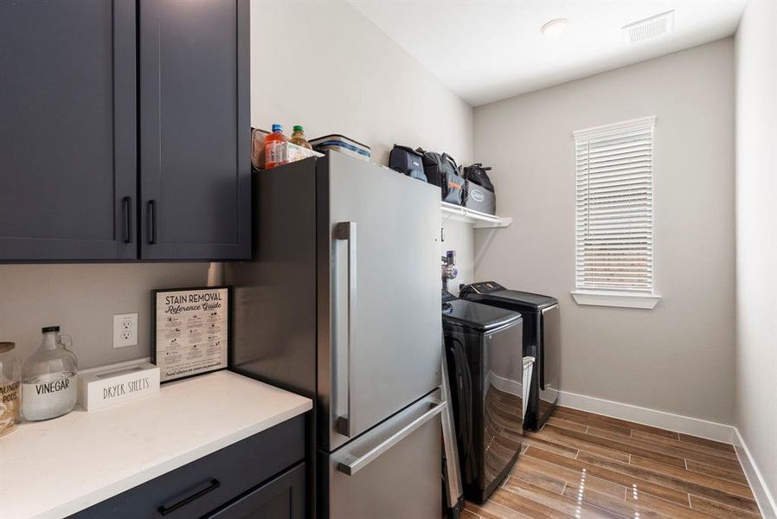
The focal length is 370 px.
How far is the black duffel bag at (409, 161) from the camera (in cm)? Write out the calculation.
Edges: (388, 161), (426, 176)
Physical size ≈ 25.9 cm
Apparent size = √((426 - 388)² + (176 - 161)²) = 41 px
Distance from the camera = focal length × physical size / apparent size = 370 × 25.9 / 41 = 233.7 cm
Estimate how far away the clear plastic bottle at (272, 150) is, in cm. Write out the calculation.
Edges: (277, 123), (274, 167)
Physical size ≈ 17.1 cm
Apparent size = √((277 - 274)² + (167 - 123)²) = 44 px
Distance from the camera = focal length × physical size / apparent size = 370 × 17.1 / 44 = 143.8 cm
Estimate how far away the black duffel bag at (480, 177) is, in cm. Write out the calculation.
Edges: (462, 172), (493, 186)
Physical size ≈ 29.5 cm
Apparent size = √((493 - 462)² + (186 - 172)²) = 34 px
Distance from the camera = focal length × physical size / apparent size = 370 × 29.5 / 34 = 321.0 cm
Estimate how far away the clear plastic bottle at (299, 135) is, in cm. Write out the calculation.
Edges: (289, 140), (311, 147)
Physical size ≈ 10.0 cm
Apparent size = √((311 - 289)² + (147 - 140)²) = 23 px
Distance from the camera = focal length × physical size / apparent size = 370 × 10.0 / 23 = 160.9 cm
